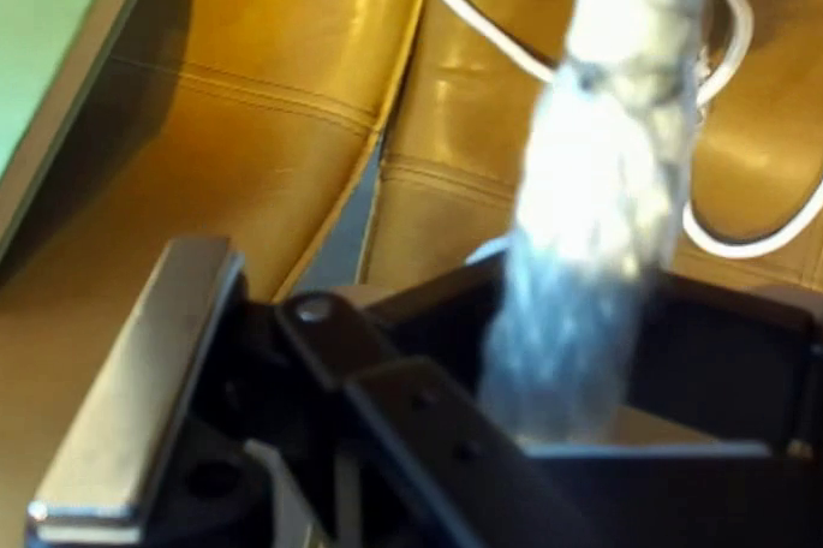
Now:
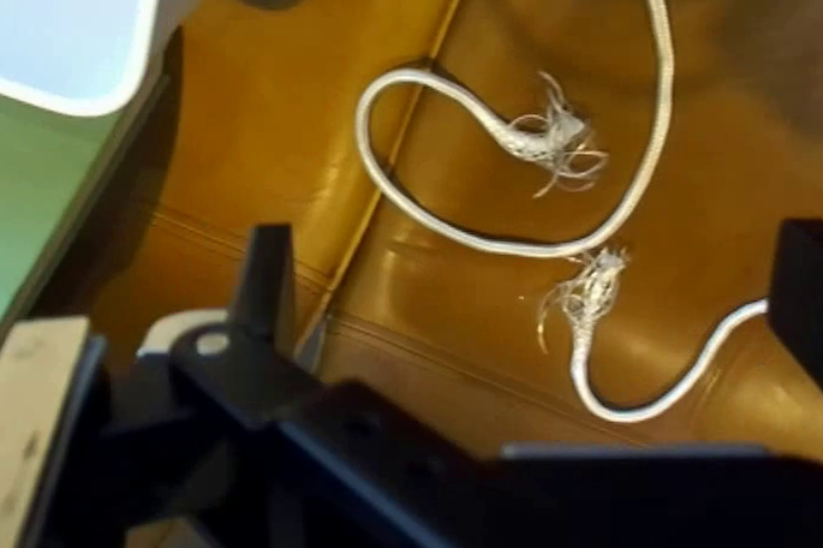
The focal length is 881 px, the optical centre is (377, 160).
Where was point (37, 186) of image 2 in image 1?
[35, 41]
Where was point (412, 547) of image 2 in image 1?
on the gripper
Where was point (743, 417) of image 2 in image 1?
out of view
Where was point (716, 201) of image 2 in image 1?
out of view
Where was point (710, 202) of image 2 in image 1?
out of view
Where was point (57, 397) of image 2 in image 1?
on the gripper
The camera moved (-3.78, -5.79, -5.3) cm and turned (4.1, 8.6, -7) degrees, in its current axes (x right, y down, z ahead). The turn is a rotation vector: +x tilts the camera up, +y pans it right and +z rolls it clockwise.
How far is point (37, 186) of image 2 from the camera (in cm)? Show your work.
Same point in image 1: (35, 41)
Lens distortion: small
With the camera's turn undone = (35, 41) rotated by (-4.1, -8.6, 7) degrees = (-109, 47)
Shift in x = -109 - 37 = -146 px
Pixels from centre = -109 - 377 = -486 px
Depth = (focal length * move right - pixels from centre * move ahead) / shift = (881 * (-3.78) - (-486) * (-5.3)) / (-146) = (-3330.18 - 2575.8) / (-146) = -5905.98 / (-146) = 40.5 cm
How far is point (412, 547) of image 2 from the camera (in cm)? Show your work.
Same point in image 1: it moves with the camera, so can't triangulate
Estimated depth: about 7.9 cm
